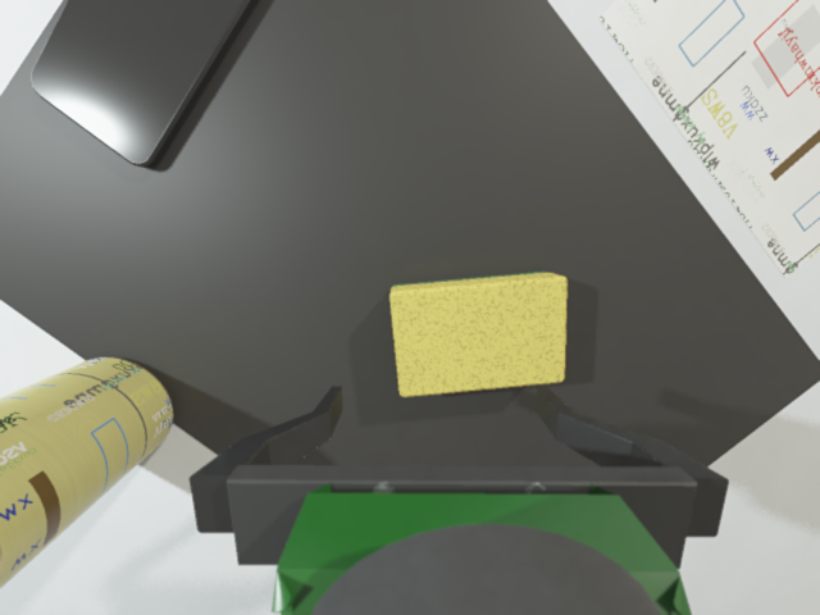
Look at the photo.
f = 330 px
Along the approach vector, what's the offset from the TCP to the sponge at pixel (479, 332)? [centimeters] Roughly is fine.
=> About 6cm
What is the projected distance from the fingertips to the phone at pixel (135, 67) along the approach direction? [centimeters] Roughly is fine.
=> About 7cm
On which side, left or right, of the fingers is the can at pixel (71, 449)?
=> Left
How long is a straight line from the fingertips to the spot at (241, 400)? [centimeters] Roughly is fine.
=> About 16cm
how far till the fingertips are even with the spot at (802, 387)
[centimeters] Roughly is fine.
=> About 10cm
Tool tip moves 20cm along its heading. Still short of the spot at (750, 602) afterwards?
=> No
